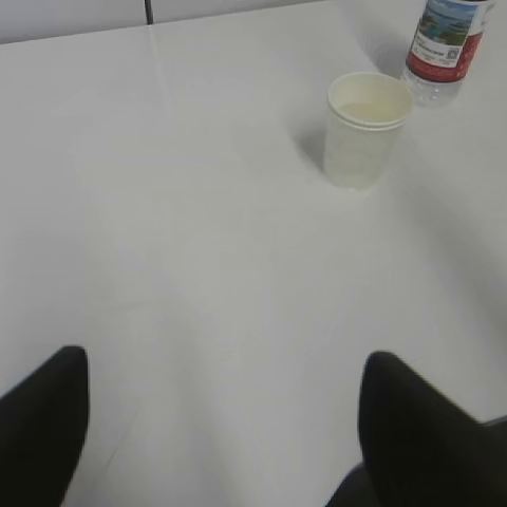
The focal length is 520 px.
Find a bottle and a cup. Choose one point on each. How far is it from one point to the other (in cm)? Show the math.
Bottle: at (440, 52), depth ≈ 51.1 cm
Cup: at (364, 130), depth ≈ 42.4 cm
Offset in the image plane ≈ 13.5 cm
Depth offset = 51.1 - 42.4 = 8.7 cm
Straight-line distance = sqrt(offset in the image plane^2 + depth offset^2) = sqrt(13.5^2 + 8.7^2) = 16.1 cm
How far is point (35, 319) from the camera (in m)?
0.39
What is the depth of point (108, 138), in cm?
52.9
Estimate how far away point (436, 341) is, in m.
0.38
